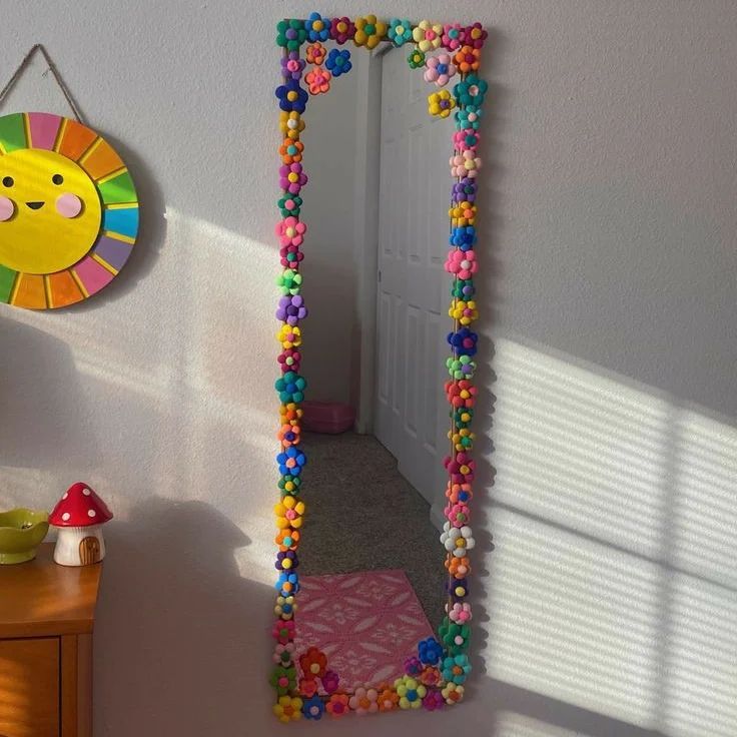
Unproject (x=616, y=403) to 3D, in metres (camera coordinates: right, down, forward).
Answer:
(0.54, 0.08, 2.11)

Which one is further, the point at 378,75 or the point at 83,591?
the point at 378,75

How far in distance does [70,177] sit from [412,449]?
859 millimetres

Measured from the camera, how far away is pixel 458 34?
190cm

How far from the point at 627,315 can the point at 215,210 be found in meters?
0.91

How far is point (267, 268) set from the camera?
192 centimetres

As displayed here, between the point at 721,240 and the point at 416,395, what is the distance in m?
0.77

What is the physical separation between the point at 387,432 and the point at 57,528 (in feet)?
2.20

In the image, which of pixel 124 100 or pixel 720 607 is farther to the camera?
pixel 720 607

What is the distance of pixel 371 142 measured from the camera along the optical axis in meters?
1.95

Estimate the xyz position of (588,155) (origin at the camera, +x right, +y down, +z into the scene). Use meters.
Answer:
(0.47, -0.45, 2.04)

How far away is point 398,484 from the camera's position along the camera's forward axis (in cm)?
202

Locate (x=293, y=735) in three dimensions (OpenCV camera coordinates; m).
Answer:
(-0.16, 0.77, 2.02)

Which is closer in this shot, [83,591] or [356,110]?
[83,591]

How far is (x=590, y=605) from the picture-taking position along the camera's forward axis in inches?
84.5

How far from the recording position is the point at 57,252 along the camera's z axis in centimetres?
179

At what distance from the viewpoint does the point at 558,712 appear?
216 cm

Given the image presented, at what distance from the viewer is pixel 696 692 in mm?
2215

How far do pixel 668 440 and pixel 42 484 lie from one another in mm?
1328

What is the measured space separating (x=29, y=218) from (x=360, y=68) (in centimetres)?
70

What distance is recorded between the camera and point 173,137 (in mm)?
1854
